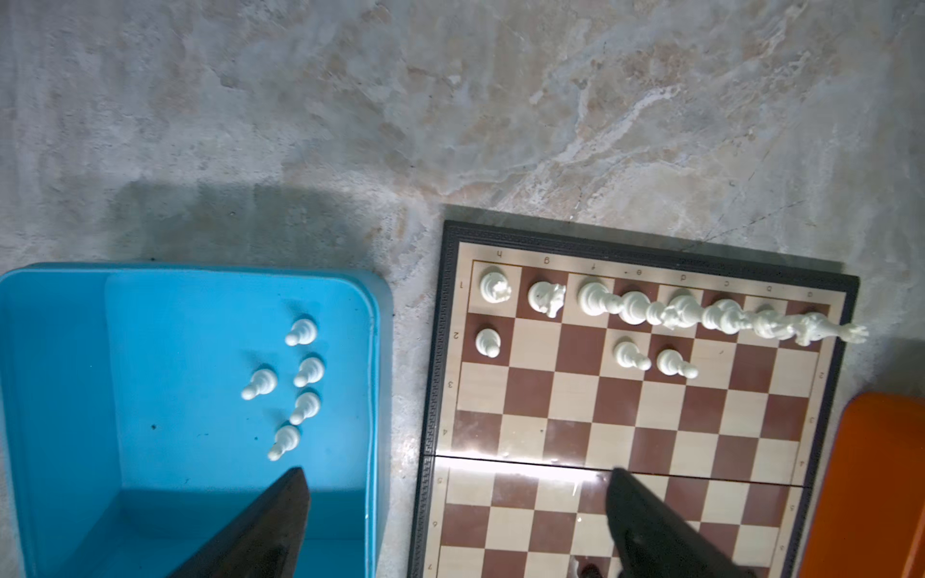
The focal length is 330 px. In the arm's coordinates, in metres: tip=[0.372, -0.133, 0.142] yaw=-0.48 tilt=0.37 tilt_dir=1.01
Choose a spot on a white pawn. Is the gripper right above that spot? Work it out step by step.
White pawn: at (265, 380)
Where the gripper would land: (446, 361)
Gap right in the picture: about -0.119 m
Gap up in the picture: about -0.012 m
Picture right, in the arm's axes = (cos(yaw), sin(yaw)) = (cos(-0.48), sin(-0.48)) = (0.887, -0.462)
Picture up, in the arm's axes = (-sin(yaw), cos(yaw)) = (0.462, 0.887)
Move = gap right * picture right + gap up * picture up = -0.119 * (0.887, -0.462) + (-0.012) * (0.462, 0.887) = (-0.111, 0.044) m
Goal = tip + move = (0.372, -0.133) + (-0.111, 0.044) = (0.261, -0.089) m
Length of the move = sqrt((-0.111)^2 + 0.044^2) = 0.119 m
Lined up (within 0.02 m)? 0.119 >= 0.02, so no
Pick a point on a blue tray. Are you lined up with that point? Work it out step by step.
Blue tray: at (133, 350)
Where the gripper would land: (446, 361)
Gap right in the picture: about -0.206 m
Gap up in the picture: about 0.006 m
Picture right, in the arm's axes = (cos(yaw), sin(yaw)) = (cos(-0.48), sin(-0.48)) = (0.887, -0.462)
Picture up, in the arm's axes = (-sin(yaw), cos(yaw)) = (0.462, 0.887)
Move = gap right * picture right + gap up * picture up = -0.206 * (0.887, -0.462) + 0.006 * (0.462, 0.887) = (-0.180, 0.100) m
Goal = tip + move = (0.372, -0.133) + (-0.180, 0.100) = (0.192, -0.033) m
Length of the move = sqrt((-0.180)^2 + 0.100^2) = 0.206 m
Lined up (within 0.02 m)? 0.206 >= 0.02, so no
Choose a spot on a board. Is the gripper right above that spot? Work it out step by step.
Board: at (537, 416)
Where the gripper would land: (446, 361)
Gap right in the picture: about 0.063 m
Gap up in the picture: about -0.036 m
Picture right, in the arm's axes = (cos(yaw), sin(yaw)) = (cos(-0.48), sin(-0.48)) = (0.887, -0.462)
Picture up, in the arm's axes = (-sin(yaw), cos(yaw)) = (0.462, 0.887)
Move = gap right * picture right + gap up * picture up = 0.063 * (0.887, -0.462) + (-0.036) * (0.462, 0.887) = (0.039, -0.061) m
Goal = tip + move = (0.372, -0.133) + (0.039, -0.061) = (0.411, -0.194) m
Length of the move = sqrt(0.039^2 + (-0.061)^2) = 0.072 m
Lined up (within 0.02 m)? 0.072 >= 0.02, so no
